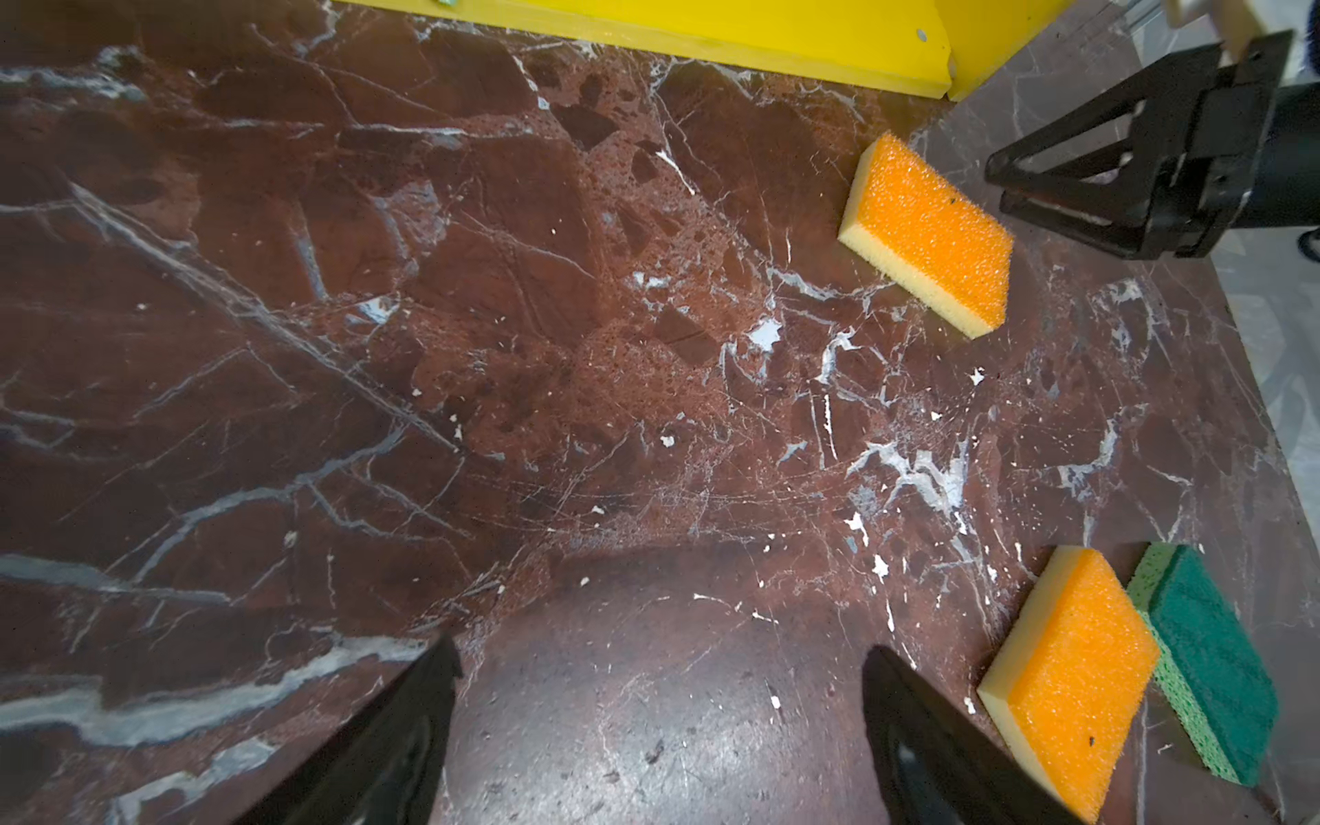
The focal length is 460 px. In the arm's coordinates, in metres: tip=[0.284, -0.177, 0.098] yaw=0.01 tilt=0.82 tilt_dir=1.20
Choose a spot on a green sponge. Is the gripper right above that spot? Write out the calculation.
Green sponge: pixel (1193, 677)
Spot straight below the gripper: (563, 620)
Offset right in the picture ≈ 0.379 m
Offset up in the picture ≈ -0.049 m
Picture right, in the arm's axes = (cos(yaw), sin(yaw)) = (cos(0.01), sin(0.01)) = (1.000, 0.010)
Picture up, in the arm's axes = (-sin(yaw), cos(yaw)) = (-0.010, 1.000)
Move = offset right · picture right + offset up · picture up = 0.379 · (1.000, 0.010) + (-0.049) · (-0.010, 1.000) = (0.379, -0.045) m
New position = tip + move = (0.284, -0.177) + (0.379, -0.045) = (0.663, -0.222) m
Length of the move = √(0.379² + (-0.045)²) = 0.382 m
Lined up (within 0.02 m)? 0.382 ≥ 0.02, so no
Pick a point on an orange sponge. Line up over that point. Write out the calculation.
Orange sponge: pixel (914, 227)
Spot straight below the gripper: (563, 620)
Offset right in the picture ≈ 0.193 m
Offset up in the picture ≈ 0.193 m
Picture right, in the arm's axes = (cos(yaw), sin(yaw)) = (cos(0.01), sin(0.01)) = (1.000, 0.010)
Picture up, in the arm's axes = (-sin(yaw), cos(yaw)) = (-0.010, 1.000)
Move = offset right · picture right + offset up · picture up = 0.193 · (1.000, 0.010) + 0.193 · (-0.010, 1.000) = (0.191, 0.195) m
New position = tip + move = (0.284, -0.177) + (0.191, 0.195) = (0.475, 0.018) m
Length of the move = √(0.191² + 0.195²) = 0.273 m
Lined up before moving (within 0.02 m)? 0.273 ≥ 0.02, so no
